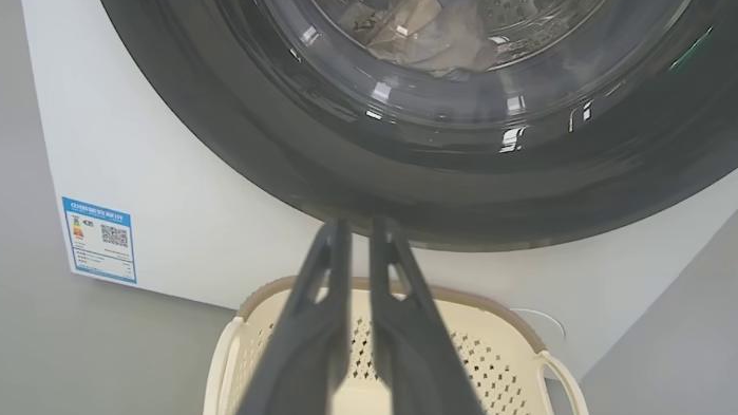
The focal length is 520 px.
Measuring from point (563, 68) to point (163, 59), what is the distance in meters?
0.298

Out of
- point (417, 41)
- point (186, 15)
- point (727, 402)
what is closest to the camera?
point (186, 15)

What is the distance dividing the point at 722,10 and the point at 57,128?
51.9 cm

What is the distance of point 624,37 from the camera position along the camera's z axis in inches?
14.29

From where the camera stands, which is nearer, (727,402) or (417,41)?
(417,41)

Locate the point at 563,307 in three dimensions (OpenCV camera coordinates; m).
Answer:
(0.200, 0.104, 0.538)

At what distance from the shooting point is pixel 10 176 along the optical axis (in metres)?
0.693

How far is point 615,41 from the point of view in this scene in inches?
14.51

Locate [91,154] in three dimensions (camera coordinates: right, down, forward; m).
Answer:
(-0.251, -0.048, 0.465)

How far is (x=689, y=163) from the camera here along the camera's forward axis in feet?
1.185

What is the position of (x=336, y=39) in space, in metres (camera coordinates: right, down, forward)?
(-0.026, -0.133, 0.403)

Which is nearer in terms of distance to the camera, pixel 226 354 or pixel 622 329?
pixel 226 354

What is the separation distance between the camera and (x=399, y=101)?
1.387ft

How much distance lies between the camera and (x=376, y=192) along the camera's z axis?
0.410 metres

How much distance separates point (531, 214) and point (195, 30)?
28.2 centimetres

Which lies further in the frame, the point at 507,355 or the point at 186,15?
the point at 507,355

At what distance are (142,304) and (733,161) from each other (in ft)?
1.928

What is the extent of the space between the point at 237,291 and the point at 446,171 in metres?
0.291

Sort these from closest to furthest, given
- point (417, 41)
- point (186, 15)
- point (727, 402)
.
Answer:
point (186, 15)
point (417, 41)
point (727, 402)

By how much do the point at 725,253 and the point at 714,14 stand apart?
0.828 metres

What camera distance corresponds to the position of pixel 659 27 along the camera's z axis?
0.345 m

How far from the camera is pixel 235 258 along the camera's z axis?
1.755 ft

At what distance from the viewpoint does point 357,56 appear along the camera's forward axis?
41.9cm
